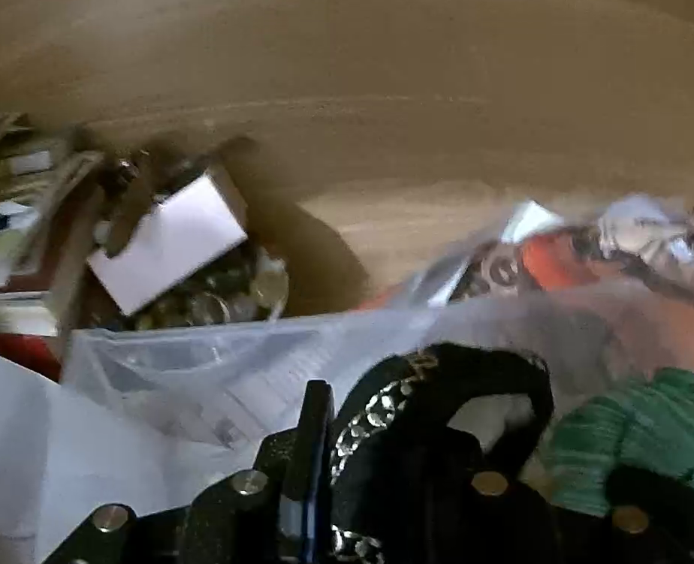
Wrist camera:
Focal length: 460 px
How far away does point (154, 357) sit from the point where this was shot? about 0.169 m
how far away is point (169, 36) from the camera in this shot about 0.198 m
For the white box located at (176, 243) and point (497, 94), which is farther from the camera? point (497, 94)
